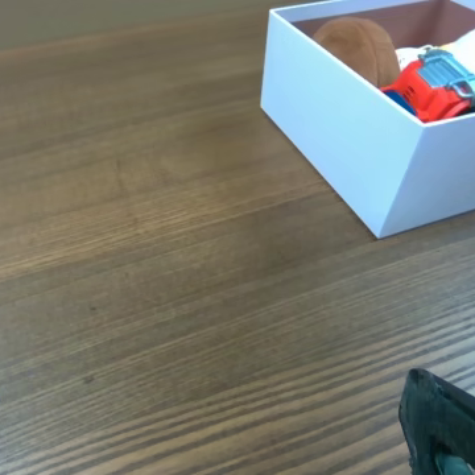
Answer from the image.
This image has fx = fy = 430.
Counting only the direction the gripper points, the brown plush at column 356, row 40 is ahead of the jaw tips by 28.3 centimeters.
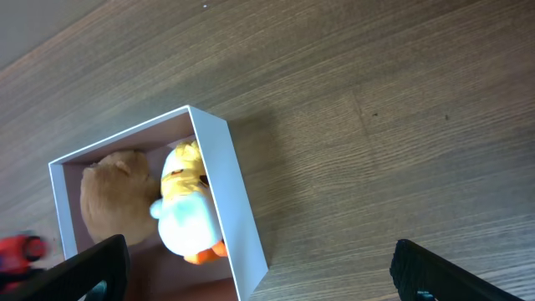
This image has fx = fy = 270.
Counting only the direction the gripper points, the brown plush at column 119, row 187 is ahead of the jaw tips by 17.5 centimeters.
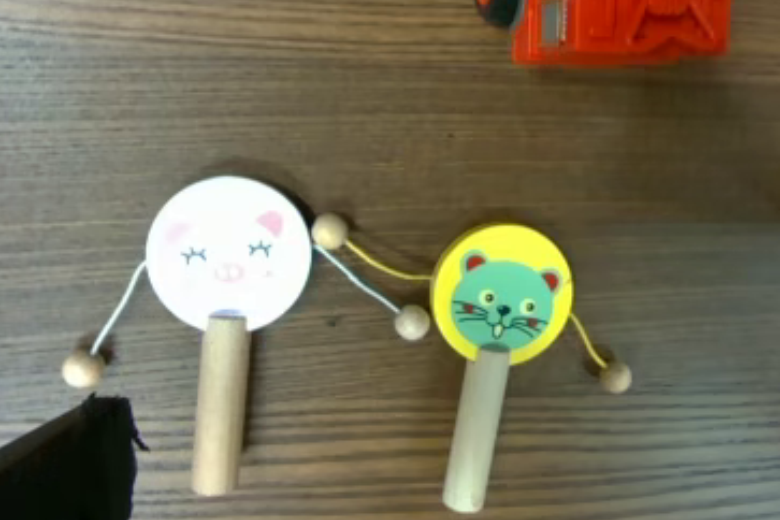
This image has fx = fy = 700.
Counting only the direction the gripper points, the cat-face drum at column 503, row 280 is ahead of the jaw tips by 13.0 centimeters.
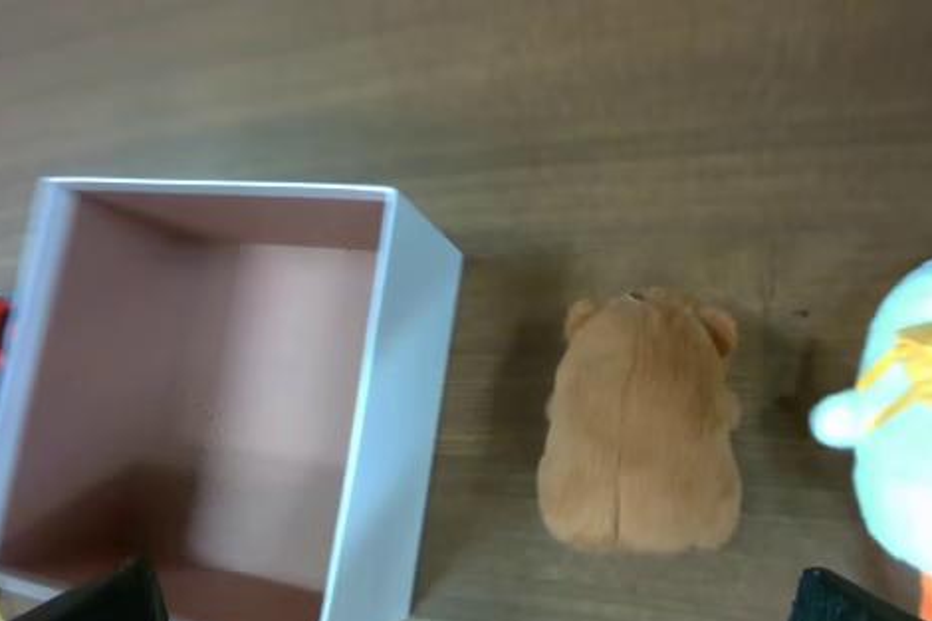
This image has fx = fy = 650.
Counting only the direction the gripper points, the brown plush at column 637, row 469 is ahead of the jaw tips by 11.7 centimeters.
